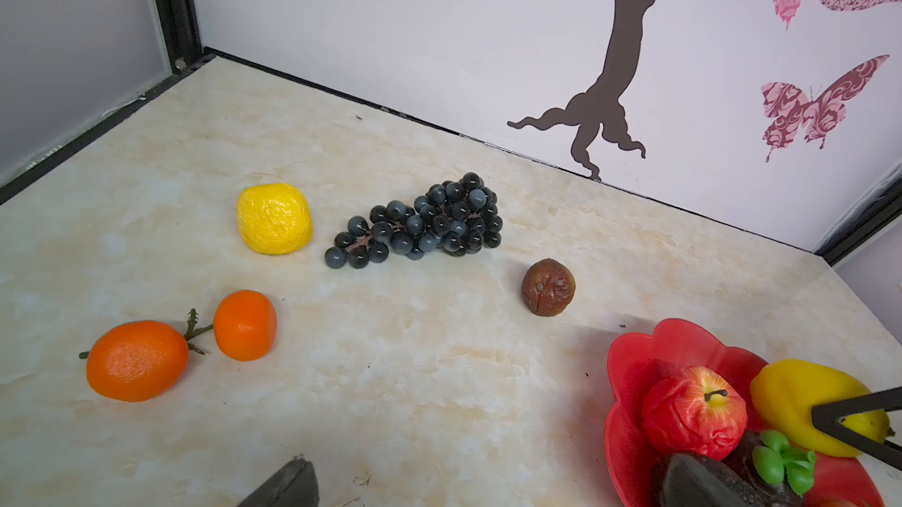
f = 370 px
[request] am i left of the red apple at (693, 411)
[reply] yes
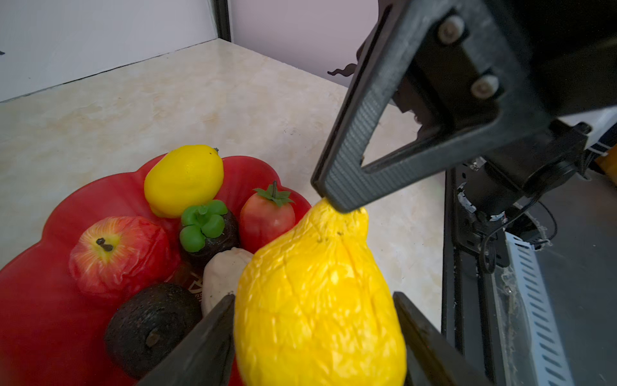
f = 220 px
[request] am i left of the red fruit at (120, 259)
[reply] no
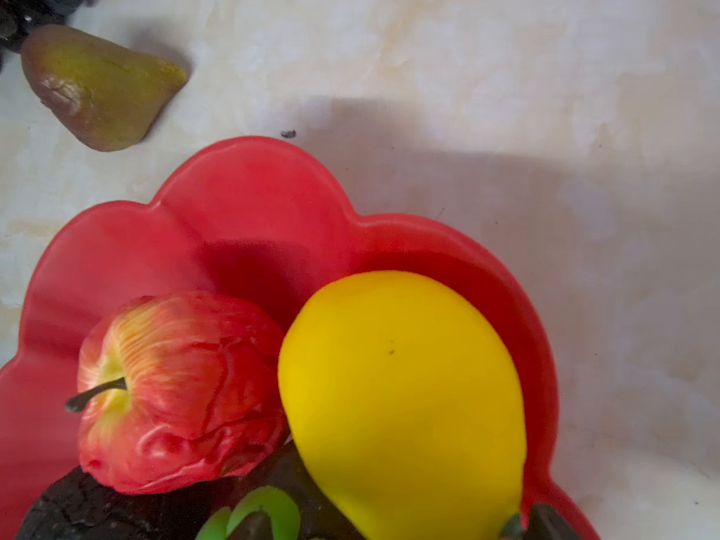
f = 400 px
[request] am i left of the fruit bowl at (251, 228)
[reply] no
